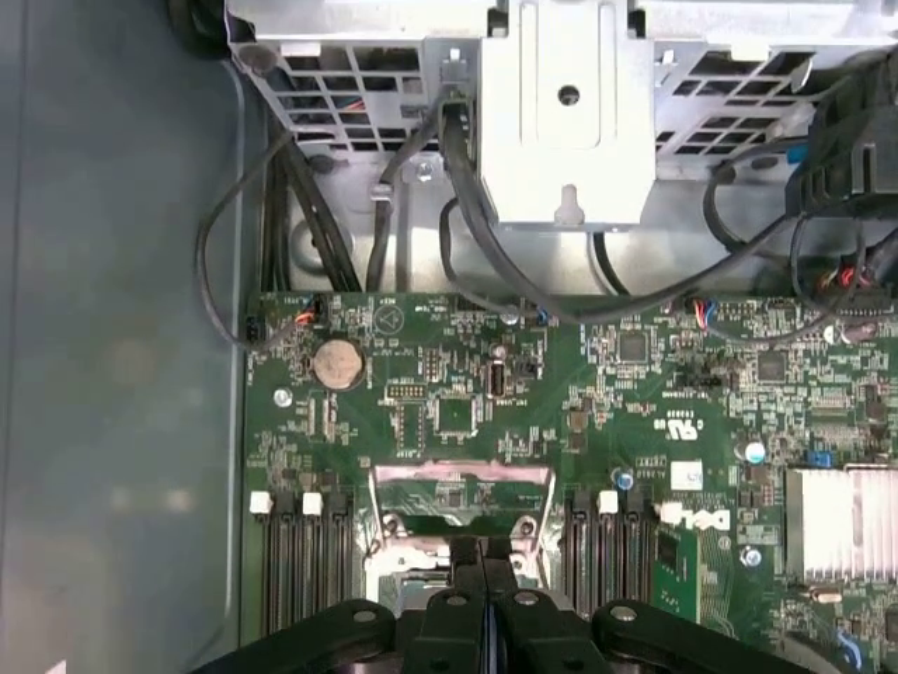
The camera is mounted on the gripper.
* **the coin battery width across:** 2.0 cm
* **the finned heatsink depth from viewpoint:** 21.8 cm
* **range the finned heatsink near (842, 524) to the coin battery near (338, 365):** 21.1 cm
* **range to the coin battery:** 22.7 cm
